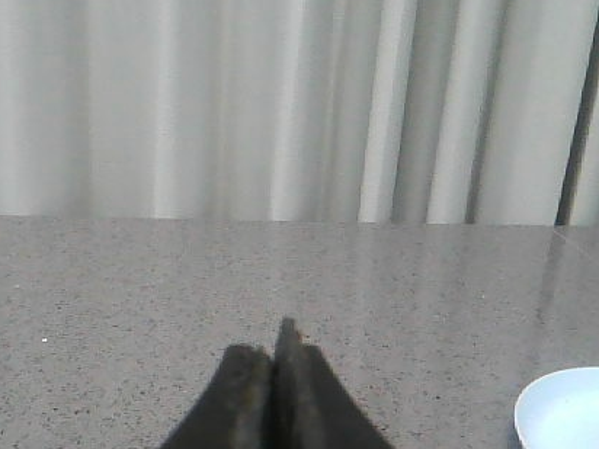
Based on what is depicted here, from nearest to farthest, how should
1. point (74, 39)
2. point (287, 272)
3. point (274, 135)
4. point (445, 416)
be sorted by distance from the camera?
point (445, 416), point (287, 272), point (74, 39), point (274, 135)

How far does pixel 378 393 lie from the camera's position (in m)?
0.491

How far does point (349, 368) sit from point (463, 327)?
126 millimetres

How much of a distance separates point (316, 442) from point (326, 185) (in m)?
0.755

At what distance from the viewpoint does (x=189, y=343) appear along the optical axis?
53.8cm

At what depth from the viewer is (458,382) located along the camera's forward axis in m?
0.511

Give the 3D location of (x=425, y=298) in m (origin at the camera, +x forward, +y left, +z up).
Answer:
(0.643, -0.113, -0.067)

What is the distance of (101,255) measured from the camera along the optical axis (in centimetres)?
69.0

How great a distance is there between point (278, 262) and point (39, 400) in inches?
11.67

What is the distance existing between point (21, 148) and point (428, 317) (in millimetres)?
455

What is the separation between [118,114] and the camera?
0.766m

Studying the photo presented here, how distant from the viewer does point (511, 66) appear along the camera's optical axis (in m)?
0.832

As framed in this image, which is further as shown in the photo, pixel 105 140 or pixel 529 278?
pixel 105 140

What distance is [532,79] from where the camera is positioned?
2.722ft

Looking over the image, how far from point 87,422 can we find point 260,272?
26.7 cm

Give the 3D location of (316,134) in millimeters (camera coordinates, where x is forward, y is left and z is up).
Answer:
(804, -19, 101)

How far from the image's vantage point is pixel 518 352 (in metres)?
0.562

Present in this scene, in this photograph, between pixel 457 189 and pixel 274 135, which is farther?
pixel 457 189

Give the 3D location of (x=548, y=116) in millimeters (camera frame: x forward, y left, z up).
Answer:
(836, -286, 124)

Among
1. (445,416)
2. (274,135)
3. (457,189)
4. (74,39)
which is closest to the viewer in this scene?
(445,416)

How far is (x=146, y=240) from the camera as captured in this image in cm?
73.2

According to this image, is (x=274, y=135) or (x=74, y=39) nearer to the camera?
(x=74, y=39)

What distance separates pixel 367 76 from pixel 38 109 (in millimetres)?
354
